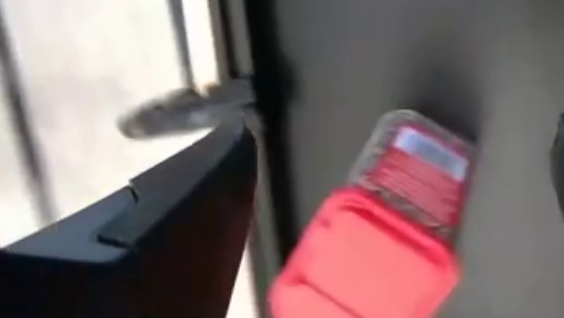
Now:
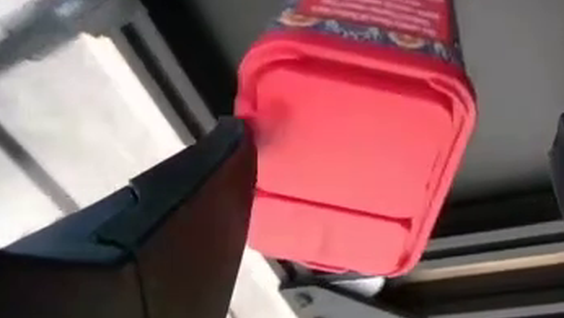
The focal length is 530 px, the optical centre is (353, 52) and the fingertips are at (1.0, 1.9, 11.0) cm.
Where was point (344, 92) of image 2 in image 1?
[382, 239]
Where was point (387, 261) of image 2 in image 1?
out of view
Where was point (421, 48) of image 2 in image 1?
[434, 227]
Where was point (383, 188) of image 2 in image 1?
[379, 306]
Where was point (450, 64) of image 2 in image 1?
[449, 241]
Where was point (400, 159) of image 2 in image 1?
[398, 292]
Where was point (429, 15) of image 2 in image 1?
[446, 207]
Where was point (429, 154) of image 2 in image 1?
[418, 295]
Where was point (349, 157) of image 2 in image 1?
[368, 280]
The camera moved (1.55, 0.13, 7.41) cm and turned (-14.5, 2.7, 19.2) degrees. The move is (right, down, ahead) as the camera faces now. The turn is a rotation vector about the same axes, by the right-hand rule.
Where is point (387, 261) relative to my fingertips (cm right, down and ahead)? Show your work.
Match in image 1: out of view, so can't triangulate
Depth ~ 12.0 cm
Right of the camera = (x - centre x) * depth / focal length = (387 - 353) * 12.0 / 530 = 0.8 cm
Down from the camera = (y - centre y) * depth / focal length = (261 - 52) * 12.0 / 530 = 4.7 cm
From the fingertips = (right, down, depth) - fingertips = (0.8, 4.7, 12.0) - (1.0, 1.9, 11.0) = (-0.2, 2.8, 1.0) cm
If I closed now, would that point be between the fingertips? no
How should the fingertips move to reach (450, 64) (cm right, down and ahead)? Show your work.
Match in image 1: (449, 241)
Lens distortion: small
With the camera's turn undone = (449, 241) rotated by (14.5, -2.7, -19.2) degrees = (452, 66)
Parallax in x = 452 - 450 = 2 px, too small to triangulate
Depth ~ 10.1 cm
Right of the camera = (x - centre x) * depth / focal length = (450 - 353) * 10.1 / 530 = 1.8 cm
Down from the camera = (y - centre y) * depth / focal length = (64 - 52) * 10.1 / 530 = 0.2 cm
From the fingertips = (right, down, depth) - fingertips = (1.8, 0.2, 10.1) - (1.0, 1.9, 11.0) = (0.8, -1.7, -0.9) cm
If I closed now, would that point be between the fingertips? no
